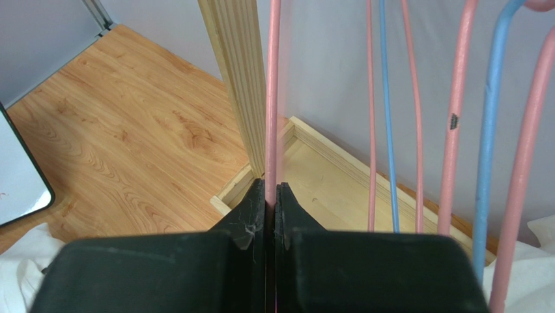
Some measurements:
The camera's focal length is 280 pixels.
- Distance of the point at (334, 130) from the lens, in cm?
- ~56 cm.
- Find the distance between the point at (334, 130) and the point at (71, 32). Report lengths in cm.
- ~75 cm.
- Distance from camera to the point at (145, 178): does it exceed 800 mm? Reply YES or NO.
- NO.
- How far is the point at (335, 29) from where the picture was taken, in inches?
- ~15 in.
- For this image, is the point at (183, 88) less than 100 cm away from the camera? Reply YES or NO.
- YES.
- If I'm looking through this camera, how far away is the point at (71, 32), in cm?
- ~75 cm.
